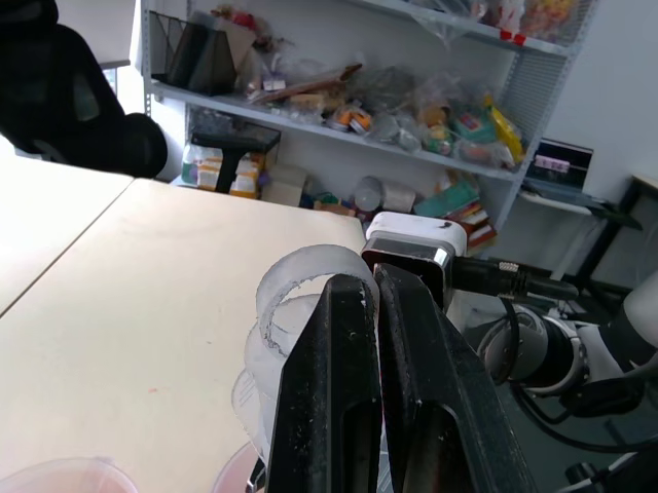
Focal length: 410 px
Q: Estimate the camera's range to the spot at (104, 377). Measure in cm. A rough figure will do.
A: 32 cm.
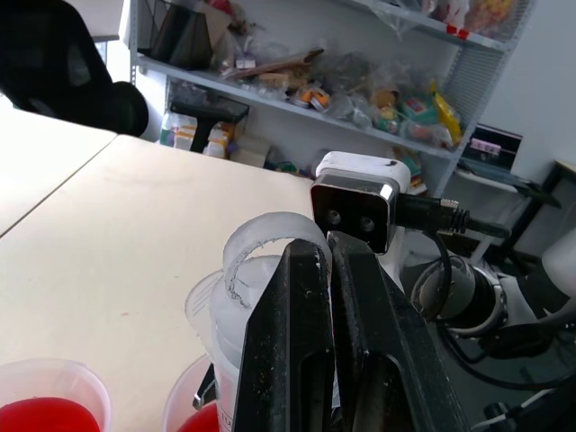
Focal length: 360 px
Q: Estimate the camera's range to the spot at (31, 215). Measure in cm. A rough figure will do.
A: 39 cm.
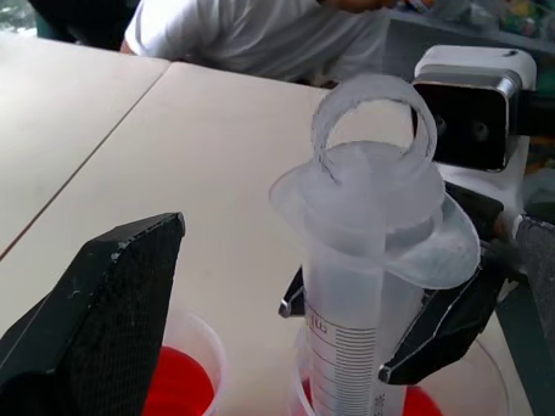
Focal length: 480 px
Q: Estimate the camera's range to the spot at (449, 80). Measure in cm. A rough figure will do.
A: 19 cm.
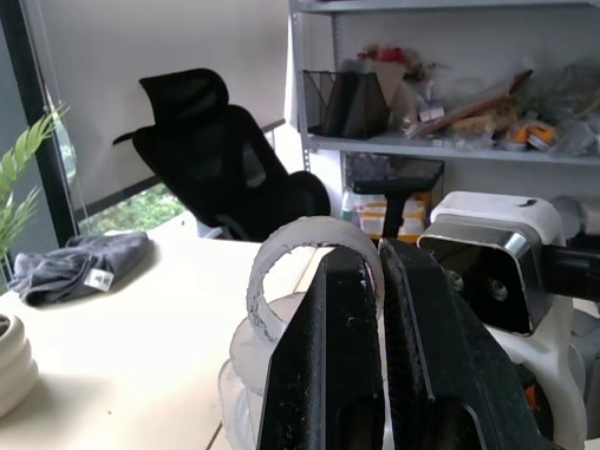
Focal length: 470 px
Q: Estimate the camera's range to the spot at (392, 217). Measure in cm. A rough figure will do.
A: 137 cm.
